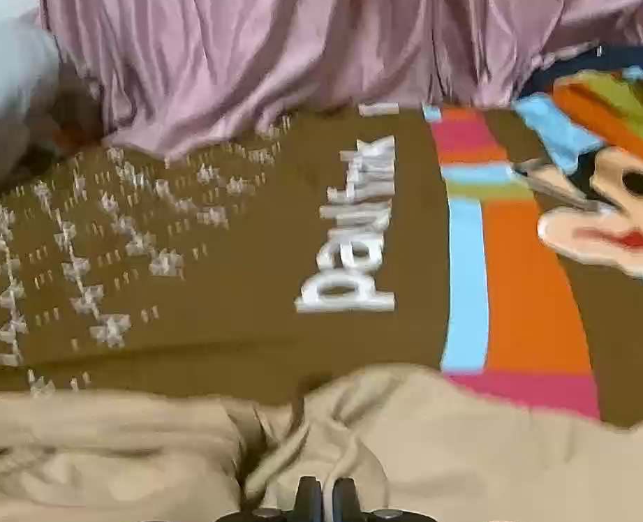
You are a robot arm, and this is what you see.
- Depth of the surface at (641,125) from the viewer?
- 63 cm
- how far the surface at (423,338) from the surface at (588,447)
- 14 cm
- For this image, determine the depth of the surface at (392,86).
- 104 cm
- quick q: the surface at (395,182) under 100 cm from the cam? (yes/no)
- yes
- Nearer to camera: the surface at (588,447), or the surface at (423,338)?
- the surface at (588,447)
